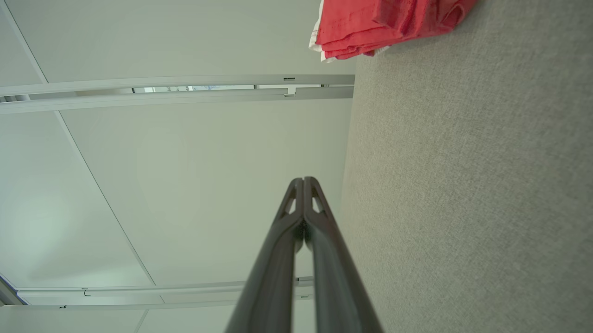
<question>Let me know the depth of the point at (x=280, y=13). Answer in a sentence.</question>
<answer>It's roughly 62.7 centimeters from the lens.</answer>
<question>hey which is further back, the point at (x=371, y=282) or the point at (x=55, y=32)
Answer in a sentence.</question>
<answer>The point at (x=55, y=32) is further away.</answer>
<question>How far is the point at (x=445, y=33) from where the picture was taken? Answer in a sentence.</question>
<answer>I'd say 17.5 centimeters.</answer>
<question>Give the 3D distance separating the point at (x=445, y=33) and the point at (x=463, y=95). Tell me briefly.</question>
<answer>About 5.3 centimeters, straight-line.</answer>
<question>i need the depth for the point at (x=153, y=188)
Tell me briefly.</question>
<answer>Estimated at 87.8 centimeters.</answer>
